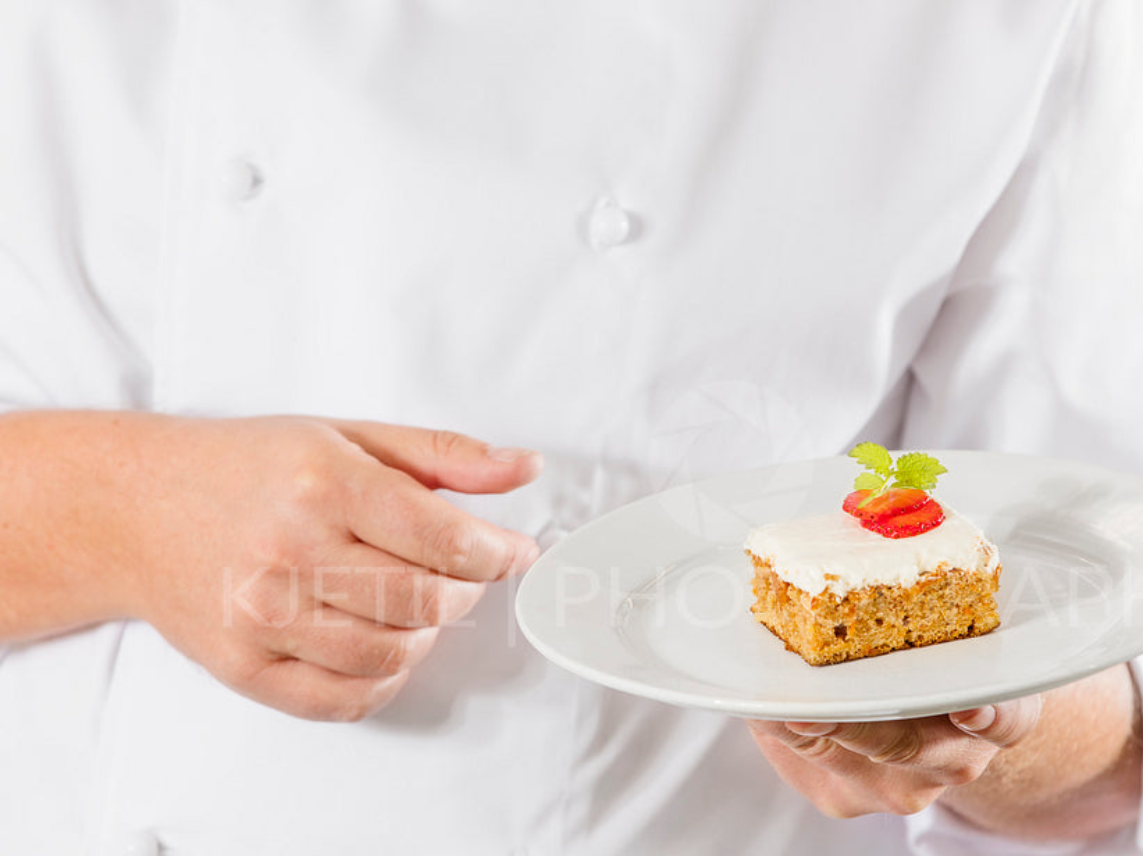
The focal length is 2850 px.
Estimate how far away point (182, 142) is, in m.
1.058
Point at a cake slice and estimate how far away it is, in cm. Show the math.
Position in the image: (873, 570)
Endpoints: (752, 591), (997, 552)
Size in pixels = sqrt((997 - 752)^2 + (591 - 552)^2) = 248 px
Actual size ≈ 9.3 cm
Depth = focal length * actual size / size in pixels = 2850 * 9.3 / 248 = 106.9 cm
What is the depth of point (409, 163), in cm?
105.5
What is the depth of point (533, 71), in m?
1.073
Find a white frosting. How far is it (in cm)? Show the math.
Position in the image: (865, 552)
Endpoints: (747, 552), (997, 552)
Size in pixels = 997 - 747 = 250 px
Actual size ≈ 9.4 cm
Depth = focal length * actual size / size in pixels = 2850 * 9.4 / 250 = 107.2 cm
